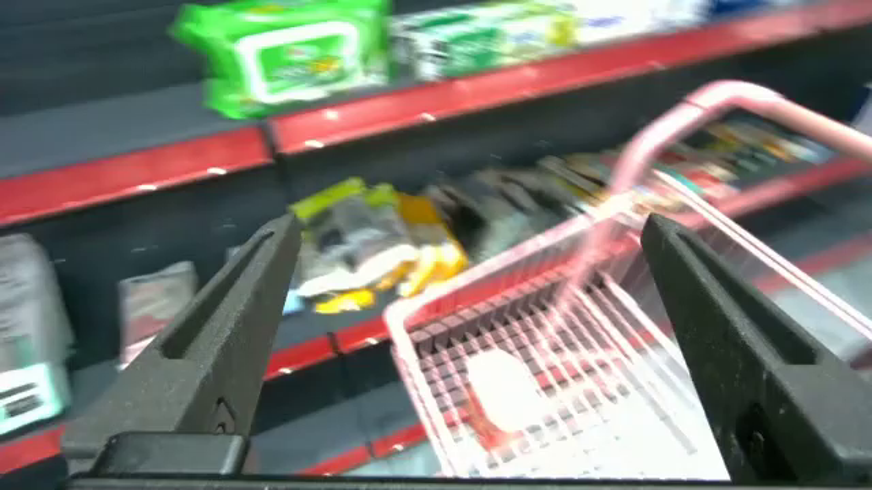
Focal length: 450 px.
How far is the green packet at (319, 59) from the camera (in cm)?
48.3
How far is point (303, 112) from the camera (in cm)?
49.9
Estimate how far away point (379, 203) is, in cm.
95.1
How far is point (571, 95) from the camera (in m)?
1.037
